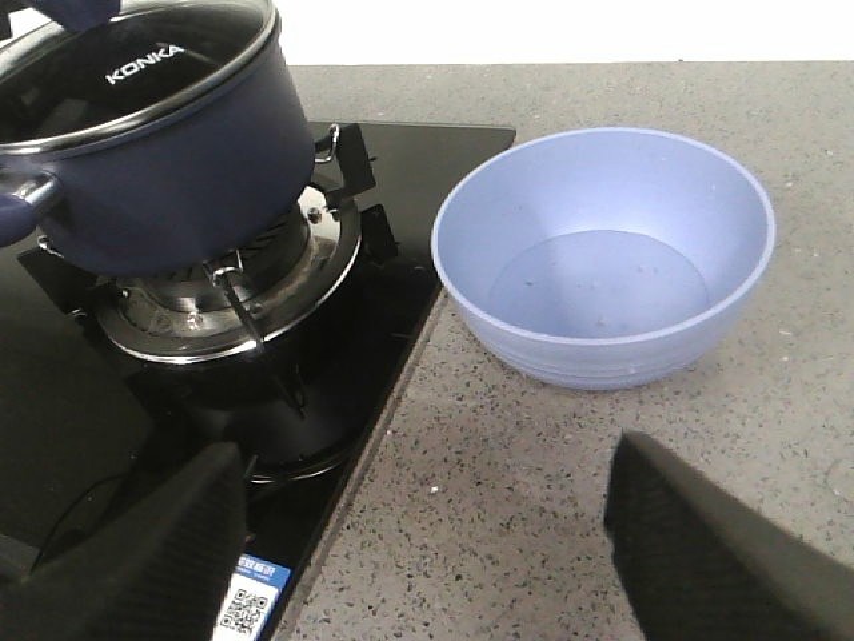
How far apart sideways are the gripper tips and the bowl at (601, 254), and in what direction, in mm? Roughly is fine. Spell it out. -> Right: ninety-eight millimetres.
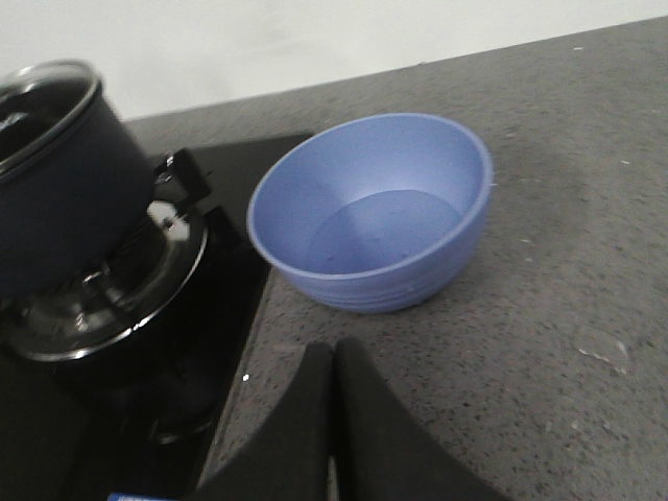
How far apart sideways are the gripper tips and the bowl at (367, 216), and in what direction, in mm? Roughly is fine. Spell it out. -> Right: twenty-five millimetres.
